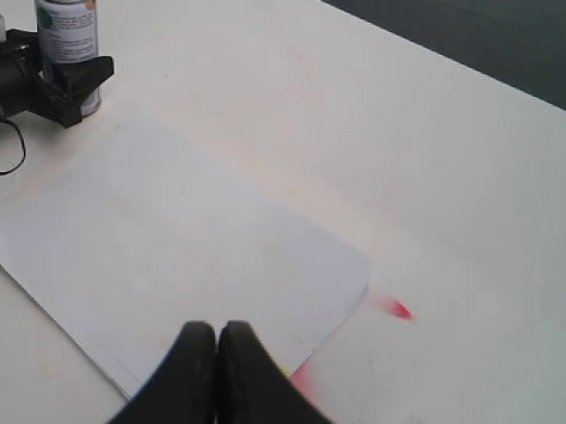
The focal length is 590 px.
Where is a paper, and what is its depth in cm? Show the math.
Position in the image: (154, 239)
Edges: (86, 353), (252, 186)
Size in the image = √((252 − 86)² + (353 − 186)²) = 235 px
Real size ≈ 22.6 cm
Depth = focal length × real size ÷ size in the image = 590 × 22.6 ÷ 235 = 56.7 cm
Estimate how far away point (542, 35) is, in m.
0.84
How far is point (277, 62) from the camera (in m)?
0.69
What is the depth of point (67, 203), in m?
0.60
